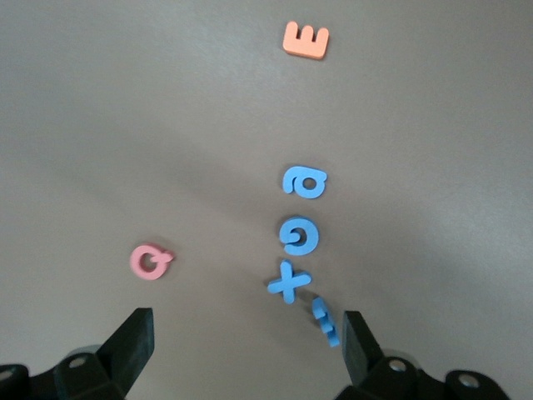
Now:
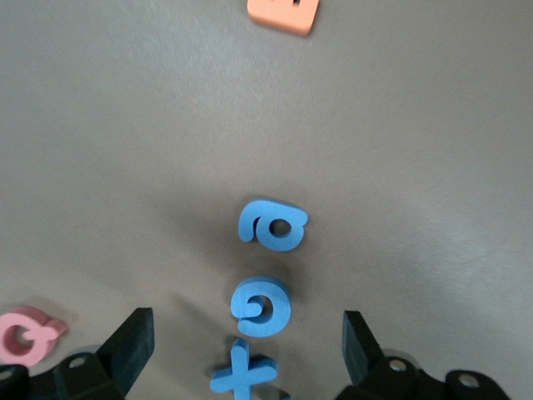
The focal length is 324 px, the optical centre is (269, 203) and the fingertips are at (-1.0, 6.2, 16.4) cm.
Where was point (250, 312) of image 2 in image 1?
[292, 239]
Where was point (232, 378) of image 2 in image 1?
[282, 283]
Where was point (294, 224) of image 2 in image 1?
[318, 180]
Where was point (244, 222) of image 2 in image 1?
[286, 181]
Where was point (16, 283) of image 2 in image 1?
[144, 227]
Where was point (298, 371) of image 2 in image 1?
[326, 280]
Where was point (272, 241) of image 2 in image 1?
[305, 192]
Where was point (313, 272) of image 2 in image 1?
[332, 211]
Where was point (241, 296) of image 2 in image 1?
[285, 229]
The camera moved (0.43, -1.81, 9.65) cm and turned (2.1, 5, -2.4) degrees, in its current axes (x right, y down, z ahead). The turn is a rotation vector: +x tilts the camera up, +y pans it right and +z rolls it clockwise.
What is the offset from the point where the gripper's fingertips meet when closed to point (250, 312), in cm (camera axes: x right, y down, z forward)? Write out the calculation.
In image 1: (292, 239)
Lens distortion: small
Corrected for the turn = (292, 239) rotated by (-2.1, -5, 2.4) degrees = (262, 251)
Shift in y = 251 - 312 = -61 px
Pixels from centre = 251 - 203 = 48 px
Depth = (focal length × move down - pixels from centre × move ahead) / shift = (324 × (-1.81) - 48 × 9.65) / (-61) = (-586.44 - 463.2) / (-61) = -1049.64 / (-61) = 17.2 cm
Right of the camera = (x - centre x) × depth / focal length = (250 - 269) × 17.2 / 324 = -1.0 cm
Down from the camera = (y - centre y) × depth / focal length = (312 - 203) × 17.2 / 324 = 5.8 cm
Offset = (right, down, depth) - fingertips = (-1.0, 5.8, 17.2) - (-1.0, 6.2, 16.4) = (0.0, -0.4, 0.8) cm
Between the fingers? maybe
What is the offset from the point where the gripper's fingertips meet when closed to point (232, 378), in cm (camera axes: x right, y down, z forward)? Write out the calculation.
In image 1: (282, 283)
Lens distortion: small
Corrected for the turn = (282, 283) rotated by (-2.1, -5, 2.4) degrees = (250, 296)
Shift in y = 296 - 378 = -82 px
Pixels from centre = 296 - 203 = 93 px
Depth = (focal length × move down - pixels from centre × move ahead) / shift = (324 × (-1.81) - 93 × 9.65) / (-82) = (-586.44 - 897.45) / (-82) = -1483.89 / (-82) = 18.1 cm
Right of the camera = (x - centre x) × depth / focal length = (232 - 269) × 18.1 / 324 = -2.1 cm
Down from the camera = (y - centre y) × depth / focal length = (378 - 203) × 18.1 / 324 = 9.8 cm
Offset = (right, down, depth) - fingertips = (-2.1, 9.8, 18.1) - (-1.0, 6.2, 16.4) = (-1.1, 3.6, 1.7) cm
Between the fingers? no
